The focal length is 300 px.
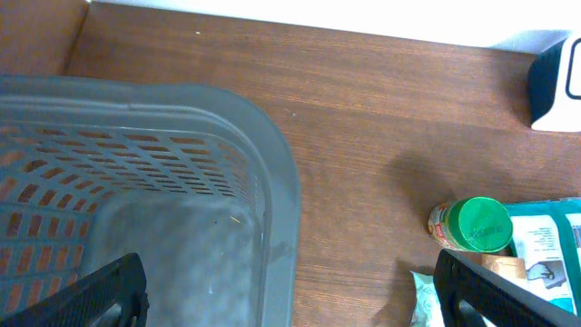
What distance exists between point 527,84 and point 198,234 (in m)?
0.58

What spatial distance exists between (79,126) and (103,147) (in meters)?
0.05

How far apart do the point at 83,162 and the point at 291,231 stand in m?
0.25

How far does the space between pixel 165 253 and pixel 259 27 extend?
1.308ft

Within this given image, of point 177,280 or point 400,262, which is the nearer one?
point 177,280

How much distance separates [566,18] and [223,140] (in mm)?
547

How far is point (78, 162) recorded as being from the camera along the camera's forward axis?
11.59 inches

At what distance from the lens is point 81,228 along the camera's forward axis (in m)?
0.38

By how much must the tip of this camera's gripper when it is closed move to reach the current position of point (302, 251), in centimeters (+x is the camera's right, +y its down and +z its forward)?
(1.7, 9.2, 33.1)

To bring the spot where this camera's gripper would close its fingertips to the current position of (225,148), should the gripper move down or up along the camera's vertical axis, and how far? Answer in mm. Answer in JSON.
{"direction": "up", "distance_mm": 45}

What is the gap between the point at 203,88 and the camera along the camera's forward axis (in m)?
0.17

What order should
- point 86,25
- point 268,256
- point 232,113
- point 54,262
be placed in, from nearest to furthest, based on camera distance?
point 268,256 < point 232,113 < point 54,262 < point 86,25

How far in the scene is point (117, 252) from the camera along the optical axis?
1.297 feet

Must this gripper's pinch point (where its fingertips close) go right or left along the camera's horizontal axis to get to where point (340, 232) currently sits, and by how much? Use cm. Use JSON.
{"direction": "right", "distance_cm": 7.3}

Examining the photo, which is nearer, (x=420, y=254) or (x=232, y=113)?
(x=232, y=113)

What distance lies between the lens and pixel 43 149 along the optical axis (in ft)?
0.87

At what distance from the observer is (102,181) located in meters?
0.36

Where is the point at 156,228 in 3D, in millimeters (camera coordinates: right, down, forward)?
(-186, 88, 403)

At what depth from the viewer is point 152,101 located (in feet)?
0.57

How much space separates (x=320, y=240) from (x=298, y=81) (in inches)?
10.23

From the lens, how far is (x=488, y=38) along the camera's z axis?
490 millimetres

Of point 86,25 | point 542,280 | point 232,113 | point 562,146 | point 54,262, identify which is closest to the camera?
point 232,113

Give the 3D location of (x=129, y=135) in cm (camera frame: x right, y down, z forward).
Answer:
(-12.3, -2.2, 22.3)

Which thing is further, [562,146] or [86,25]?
[86,25]

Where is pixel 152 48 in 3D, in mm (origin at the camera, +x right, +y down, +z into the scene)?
(-241, -201, 508)

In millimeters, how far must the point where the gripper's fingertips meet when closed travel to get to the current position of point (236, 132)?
96

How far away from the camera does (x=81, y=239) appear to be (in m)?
0.38
